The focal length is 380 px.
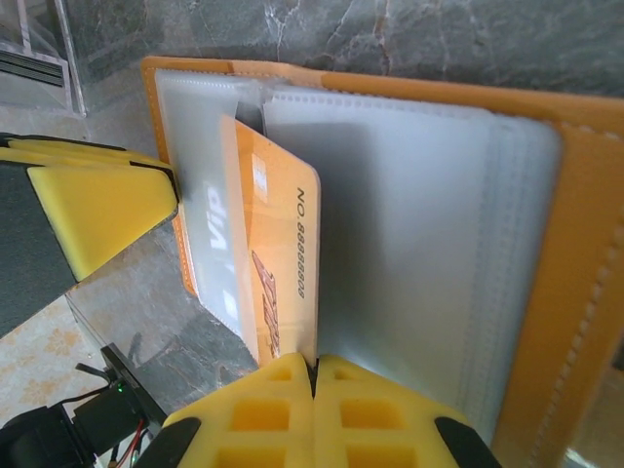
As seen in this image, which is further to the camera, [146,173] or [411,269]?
[146,173]

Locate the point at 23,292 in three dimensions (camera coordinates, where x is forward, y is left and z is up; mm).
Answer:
(111, 86, -18)

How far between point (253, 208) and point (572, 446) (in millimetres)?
88

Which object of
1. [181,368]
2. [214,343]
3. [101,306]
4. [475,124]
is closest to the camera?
[475,124]

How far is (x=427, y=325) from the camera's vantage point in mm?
82

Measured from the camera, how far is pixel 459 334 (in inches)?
3.03

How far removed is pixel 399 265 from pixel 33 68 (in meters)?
0.220

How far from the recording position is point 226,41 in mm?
109

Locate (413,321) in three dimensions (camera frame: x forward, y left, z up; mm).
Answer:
(84, -22, -20)

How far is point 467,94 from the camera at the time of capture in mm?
65

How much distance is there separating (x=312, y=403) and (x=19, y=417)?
48.5 centimetres

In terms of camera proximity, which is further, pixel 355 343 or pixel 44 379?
pixel 44 379

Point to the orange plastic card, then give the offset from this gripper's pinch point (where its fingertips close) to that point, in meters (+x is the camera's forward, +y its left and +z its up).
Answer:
(279, 262), offset (0.002, 0.009, 0.027)

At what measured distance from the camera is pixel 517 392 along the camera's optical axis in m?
0.076

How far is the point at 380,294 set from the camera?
0.293 feet

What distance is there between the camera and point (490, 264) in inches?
2.66

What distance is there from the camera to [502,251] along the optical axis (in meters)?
0.066

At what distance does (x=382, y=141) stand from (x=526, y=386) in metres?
0.055
